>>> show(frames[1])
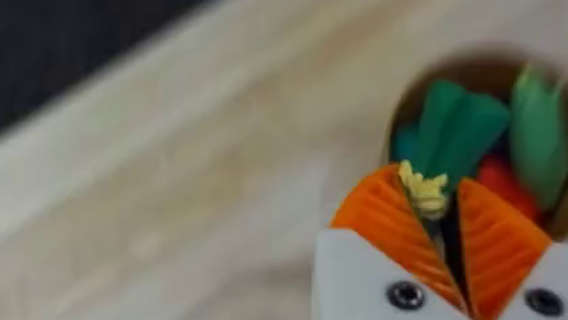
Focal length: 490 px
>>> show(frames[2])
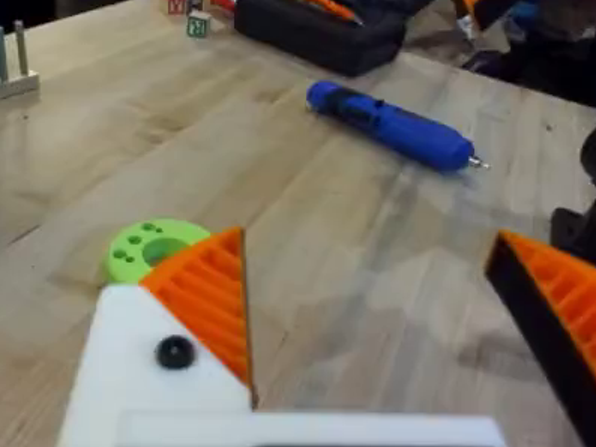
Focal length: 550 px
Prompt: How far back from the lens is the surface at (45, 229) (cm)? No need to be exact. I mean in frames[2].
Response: 41

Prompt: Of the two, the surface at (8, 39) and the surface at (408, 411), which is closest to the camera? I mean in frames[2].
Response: surface at (408, 411)

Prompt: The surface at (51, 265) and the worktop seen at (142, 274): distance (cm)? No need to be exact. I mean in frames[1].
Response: 9

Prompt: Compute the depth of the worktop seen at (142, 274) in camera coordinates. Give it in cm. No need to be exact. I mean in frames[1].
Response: 45

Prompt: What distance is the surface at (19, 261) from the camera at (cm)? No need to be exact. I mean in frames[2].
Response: 38

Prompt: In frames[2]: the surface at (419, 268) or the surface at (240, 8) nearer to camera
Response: surface at (419, 268)

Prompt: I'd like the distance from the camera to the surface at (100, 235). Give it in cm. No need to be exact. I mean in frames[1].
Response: 47

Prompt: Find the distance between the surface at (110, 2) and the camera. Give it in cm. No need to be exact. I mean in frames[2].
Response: 232

